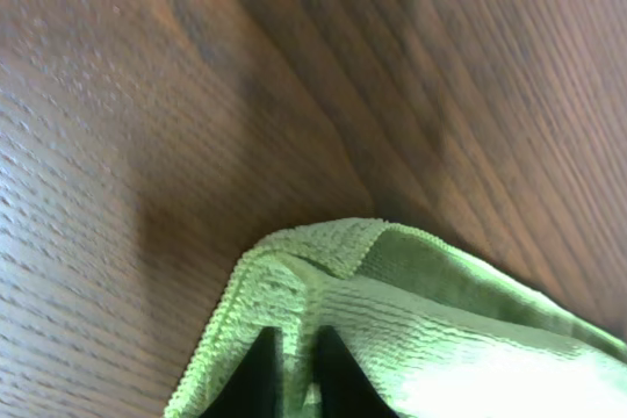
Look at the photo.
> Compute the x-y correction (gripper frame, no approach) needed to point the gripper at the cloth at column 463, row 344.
64 mm right and 33 mm down
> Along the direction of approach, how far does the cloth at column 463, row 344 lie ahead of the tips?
32 mm
